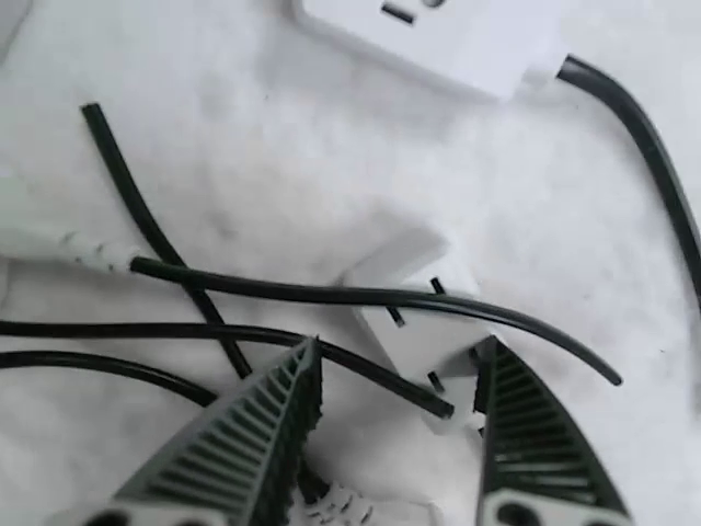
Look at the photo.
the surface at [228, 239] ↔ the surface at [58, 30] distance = 0.060 meters
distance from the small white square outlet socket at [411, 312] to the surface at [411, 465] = 0.055 meters
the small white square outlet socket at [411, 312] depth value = 0.126 meters
